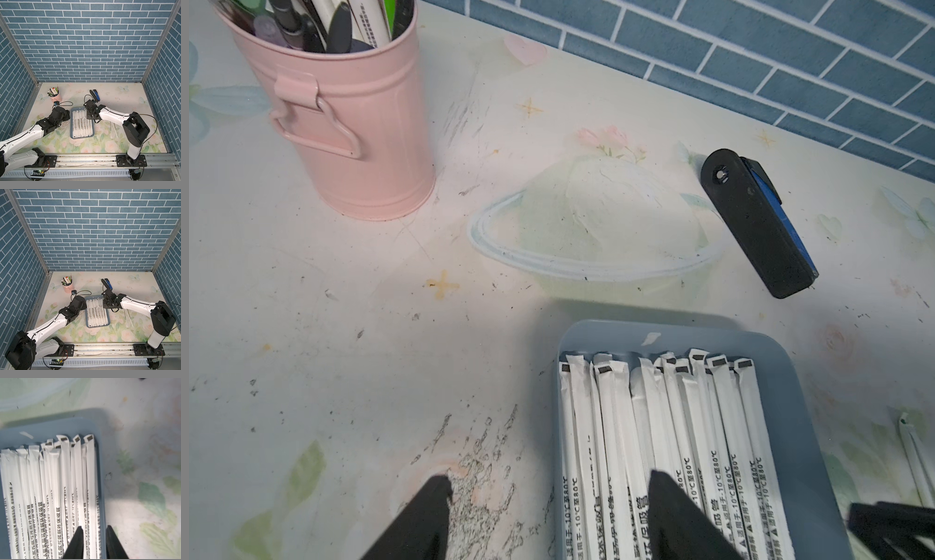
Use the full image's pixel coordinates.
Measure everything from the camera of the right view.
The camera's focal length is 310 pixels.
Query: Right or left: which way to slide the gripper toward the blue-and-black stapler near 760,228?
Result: That's right.
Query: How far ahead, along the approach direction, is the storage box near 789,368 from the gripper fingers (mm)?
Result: 128 mm more.
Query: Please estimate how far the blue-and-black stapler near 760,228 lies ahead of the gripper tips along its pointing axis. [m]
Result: Estimated 0.25 m.
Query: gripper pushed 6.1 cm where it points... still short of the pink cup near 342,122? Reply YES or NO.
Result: YES
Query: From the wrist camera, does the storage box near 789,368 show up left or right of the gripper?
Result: Right, as far as I can tell.
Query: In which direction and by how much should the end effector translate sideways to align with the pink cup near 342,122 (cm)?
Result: 11 cm left.
